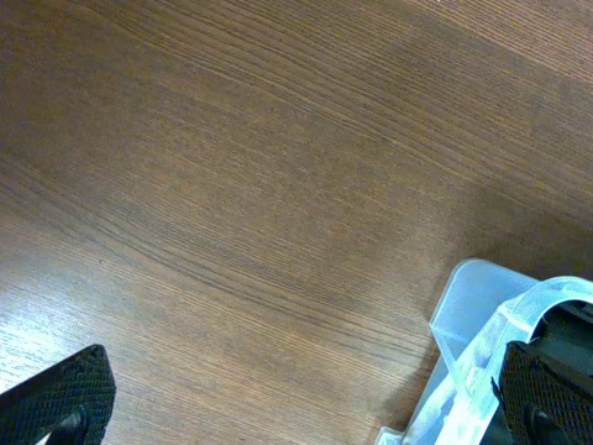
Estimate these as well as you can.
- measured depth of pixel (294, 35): 12 in
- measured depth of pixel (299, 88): 12 in
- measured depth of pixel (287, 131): 13 in
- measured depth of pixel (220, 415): 14 in
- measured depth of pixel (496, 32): 12 in
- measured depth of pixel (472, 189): 13 in
